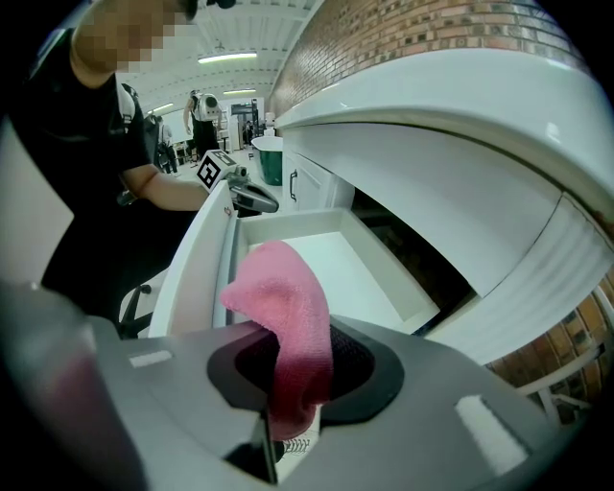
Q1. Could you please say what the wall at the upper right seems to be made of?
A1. The wall seems to be made of brick.

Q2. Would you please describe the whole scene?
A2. A gripper is holding a piece of fabric over an open white drawer in a large indoor space. A person in dark clothing stands on the left with another gripper-like device near the drawer, and other people are visible in the background. The room has a bright white ceiling with long lights and a brick wall on the right.

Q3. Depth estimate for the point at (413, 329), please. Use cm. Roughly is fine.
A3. 12 cm

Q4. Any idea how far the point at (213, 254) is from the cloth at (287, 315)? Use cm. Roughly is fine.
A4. 12 cm

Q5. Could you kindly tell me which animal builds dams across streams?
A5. The beaver

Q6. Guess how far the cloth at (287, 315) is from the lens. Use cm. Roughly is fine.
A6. 7 cm

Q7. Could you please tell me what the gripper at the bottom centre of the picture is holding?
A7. It is holding a soft pink cloth.

